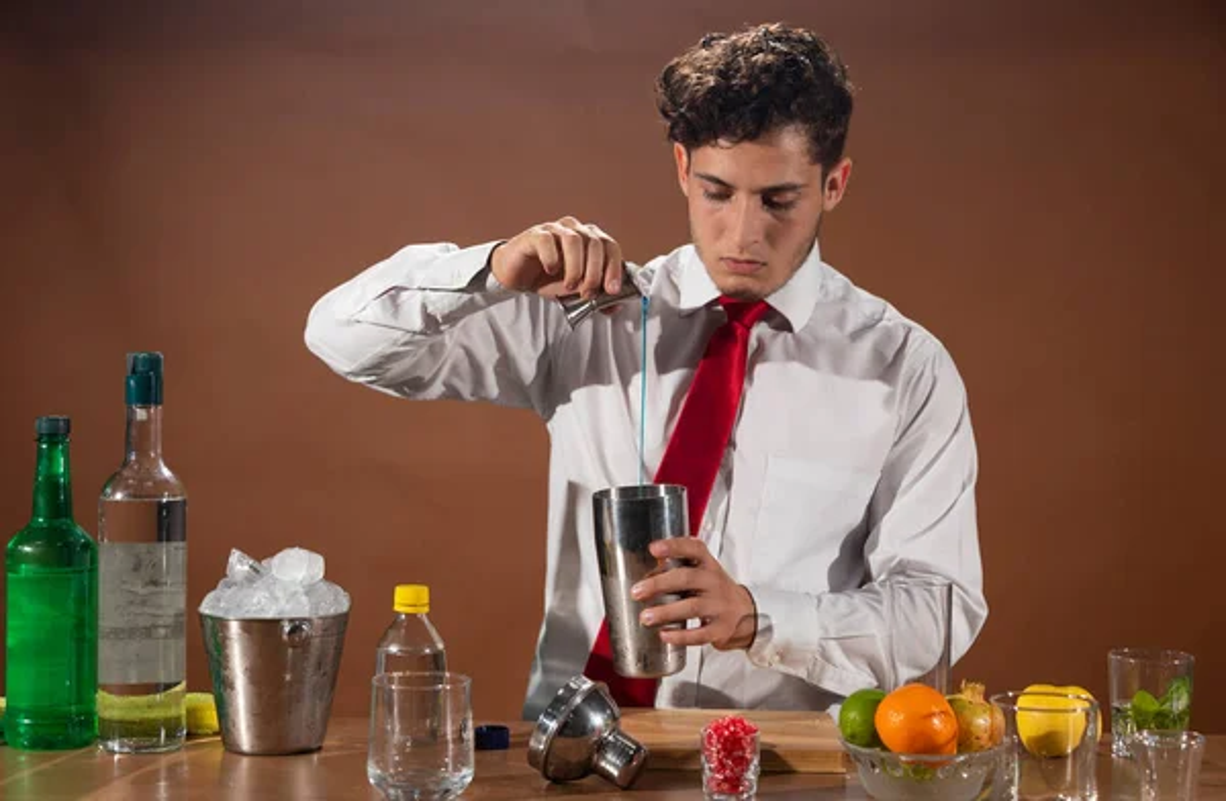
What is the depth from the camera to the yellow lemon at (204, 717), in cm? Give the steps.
Edge pixels: (202, 692), (202, 737)
Real size parallel to the image plane ≈ 5.7 cm
Size in the image = 737 - 692 = 45 px
Focal length ≈ 1460 px
Depth = focal length × real size / size in the image = 1460 × 5.7 / 45 = 184.9 cm
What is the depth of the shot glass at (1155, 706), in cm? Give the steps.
Edge pixels: (1127, 647), (1127, 755)
Real size parallel to the image plane ≈ 13.0 cm
Size in the image = 755 - 647 = 108 px
Depth = focal length × real size / size in the image = 1460 × 13.0 / 108 = 175.7 cm
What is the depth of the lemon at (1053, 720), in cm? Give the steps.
Edge pixels: (1015, 720), (1101, 720)
Real size parallel to the image plane ≈ 9.0 cm
Size in the image = 1101 - 1015 = 86 px
Depth = focal length × real size / size in the image = 1460 × 9.0 / 86 = 152.8 cm
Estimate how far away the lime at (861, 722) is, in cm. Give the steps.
Edge pixels: (863, 689), (863, 747)
Real size parallel to the image plane ≈ 6.1 cm
Size in the image = 747 - 689 = 58 px
Depth = focal length × real size / size in the image = 1460 × 6.1 / 58 = 153.6 cm
